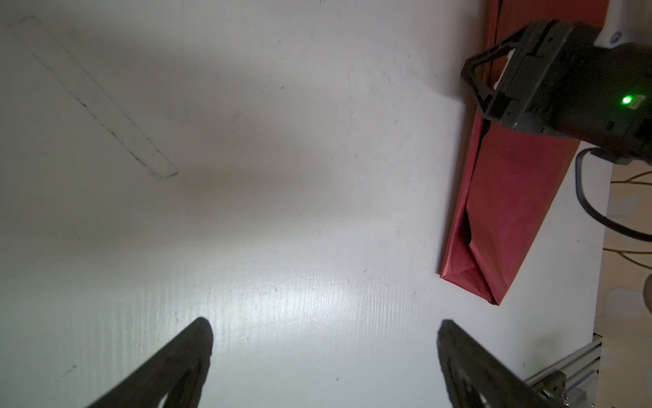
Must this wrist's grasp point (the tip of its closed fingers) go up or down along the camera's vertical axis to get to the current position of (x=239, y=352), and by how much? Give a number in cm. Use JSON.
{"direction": "down", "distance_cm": 4.9}

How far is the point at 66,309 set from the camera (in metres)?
0.123

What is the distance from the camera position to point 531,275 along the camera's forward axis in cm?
34.3

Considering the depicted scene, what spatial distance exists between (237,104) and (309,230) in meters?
0.099

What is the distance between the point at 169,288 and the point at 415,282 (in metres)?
0.214

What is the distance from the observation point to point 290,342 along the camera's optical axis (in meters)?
0.181

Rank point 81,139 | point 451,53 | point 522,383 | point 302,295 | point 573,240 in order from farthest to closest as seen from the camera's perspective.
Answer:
point 573,240
point 451,53
point 302,295
point 81,139
point 522,383

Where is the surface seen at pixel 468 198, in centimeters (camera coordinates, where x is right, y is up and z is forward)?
(16.0, 0.6, 25.5)

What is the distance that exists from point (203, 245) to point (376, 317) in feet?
0.535

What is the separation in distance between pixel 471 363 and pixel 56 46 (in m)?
0.225

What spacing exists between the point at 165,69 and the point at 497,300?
0.380m

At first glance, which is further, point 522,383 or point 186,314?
point 186,314

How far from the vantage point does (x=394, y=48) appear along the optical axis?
0.208m

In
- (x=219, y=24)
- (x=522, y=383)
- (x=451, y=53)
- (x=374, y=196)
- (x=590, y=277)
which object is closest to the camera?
(x=522, y=383)

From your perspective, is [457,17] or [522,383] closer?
[522,383]

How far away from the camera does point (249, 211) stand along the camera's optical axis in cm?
16.1

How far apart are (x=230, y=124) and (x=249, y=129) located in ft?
0.042

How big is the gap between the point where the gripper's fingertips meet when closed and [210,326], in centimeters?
4.7

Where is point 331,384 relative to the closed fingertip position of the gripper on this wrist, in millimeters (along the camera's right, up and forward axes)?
(6, -97, 105)

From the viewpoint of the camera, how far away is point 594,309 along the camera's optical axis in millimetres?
470

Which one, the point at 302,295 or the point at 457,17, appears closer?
the point at 302,295

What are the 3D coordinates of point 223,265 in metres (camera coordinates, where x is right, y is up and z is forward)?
(-0.070, -0.040, 0.156)

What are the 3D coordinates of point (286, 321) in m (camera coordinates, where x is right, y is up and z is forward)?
(-0.031, -0.086, 0.178)

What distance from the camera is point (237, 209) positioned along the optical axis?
0.516ft

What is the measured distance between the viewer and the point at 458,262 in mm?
255

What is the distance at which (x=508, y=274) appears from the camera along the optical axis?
25.4 centimetres

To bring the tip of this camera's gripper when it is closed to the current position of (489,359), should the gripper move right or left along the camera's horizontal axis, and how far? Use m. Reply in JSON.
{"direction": "right", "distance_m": 0.051}
